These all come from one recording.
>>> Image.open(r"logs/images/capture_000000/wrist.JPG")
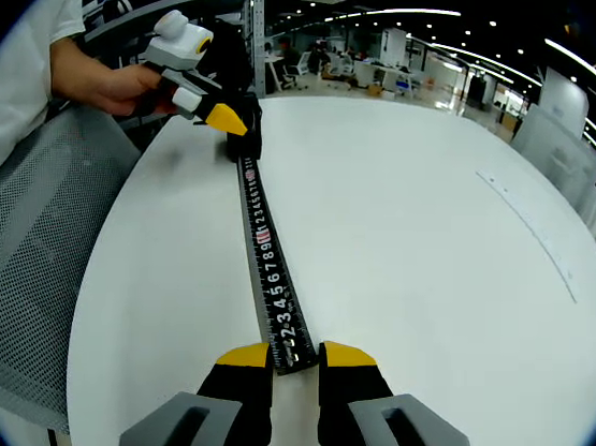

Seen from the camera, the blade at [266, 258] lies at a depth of 6.6 in.
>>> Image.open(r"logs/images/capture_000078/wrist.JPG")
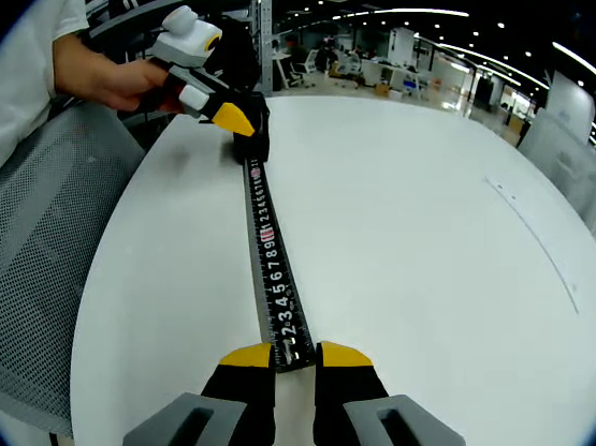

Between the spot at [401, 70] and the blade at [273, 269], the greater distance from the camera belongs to the spot at [401, 70].
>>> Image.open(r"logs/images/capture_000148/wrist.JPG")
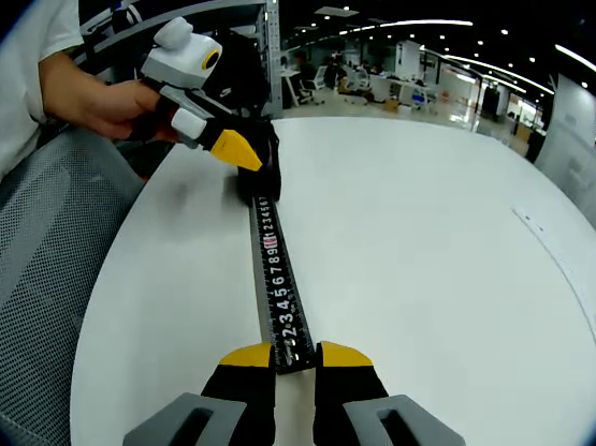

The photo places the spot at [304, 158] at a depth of 14.3 in.
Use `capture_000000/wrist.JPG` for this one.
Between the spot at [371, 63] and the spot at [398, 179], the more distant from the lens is the spot at [371, 63].
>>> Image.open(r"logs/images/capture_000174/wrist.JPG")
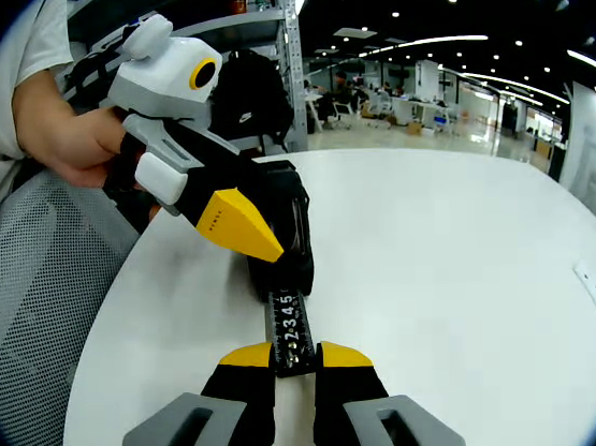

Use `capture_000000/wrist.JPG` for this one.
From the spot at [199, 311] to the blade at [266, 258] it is 2.5 in.
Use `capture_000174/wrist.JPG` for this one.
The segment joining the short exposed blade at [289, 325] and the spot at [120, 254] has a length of 10.3 in.
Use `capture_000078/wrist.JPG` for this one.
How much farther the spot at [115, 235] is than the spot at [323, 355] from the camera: 4.3 in.
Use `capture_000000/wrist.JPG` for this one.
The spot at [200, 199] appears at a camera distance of 9.3 in.
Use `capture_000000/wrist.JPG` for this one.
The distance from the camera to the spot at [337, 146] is 13.2 in.
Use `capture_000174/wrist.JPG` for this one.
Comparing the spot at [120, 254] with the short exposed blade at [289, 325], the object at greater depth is the spot at [120, 254].
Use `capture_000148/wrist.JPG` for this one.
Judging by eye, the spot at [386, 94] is 156.7 in from the camera.
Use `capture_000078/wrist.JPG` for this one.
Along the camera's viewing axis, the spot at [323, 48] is 159.7 in out.
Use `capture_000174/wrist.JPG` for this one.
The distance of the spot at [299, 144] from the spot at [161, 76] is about 38.6 in.
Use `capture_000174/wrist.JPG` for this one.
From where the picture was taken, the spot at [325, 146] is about 121.8 in away.
